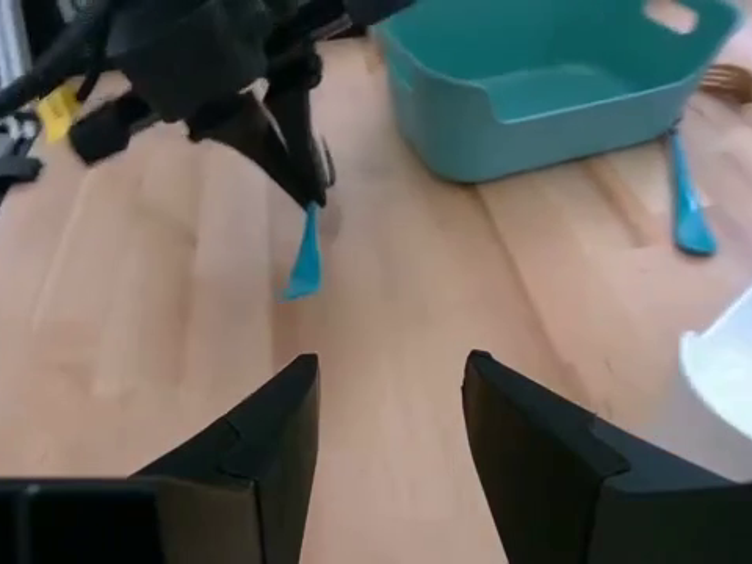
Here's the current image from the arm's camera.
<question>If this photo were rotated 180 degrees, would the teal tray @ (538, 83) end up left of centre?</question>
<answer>yes</answer>
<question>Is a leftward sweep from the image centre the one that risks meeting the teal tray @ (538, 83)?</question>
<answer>no</answer>
